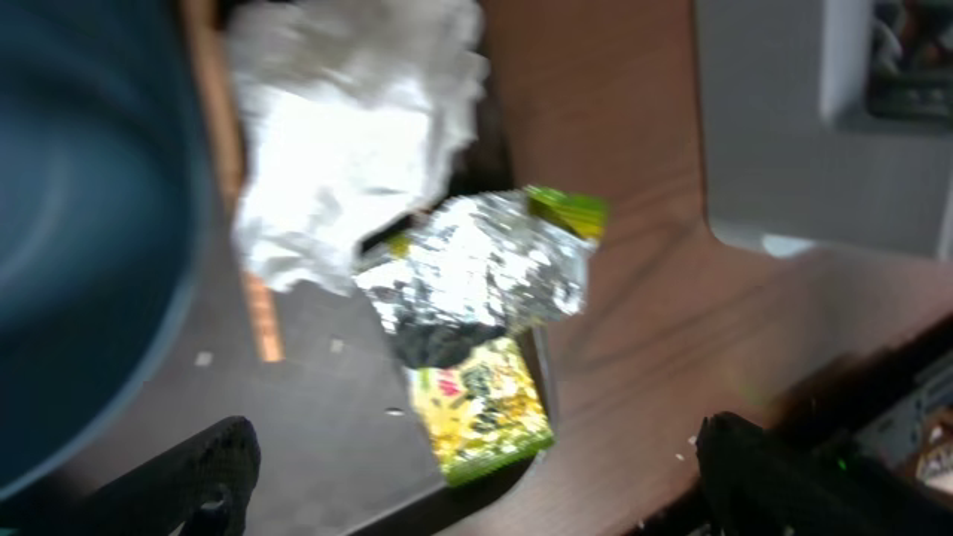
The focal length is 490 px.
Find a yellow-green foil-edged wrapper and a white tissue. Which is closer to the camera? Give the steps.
Yellow-green foil-edged wrapper: at (474, 399), depth ≈ 22.2 cm
White tissue: at (359, 73), depth ≈ 14.5 cm
Compare the depths: 14.5 < 22.2
Closer to the camera: white tissue
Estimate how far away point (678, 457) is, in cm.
31.6
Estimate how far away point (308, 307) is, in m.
0.188
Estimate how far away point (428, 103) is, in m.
0.155
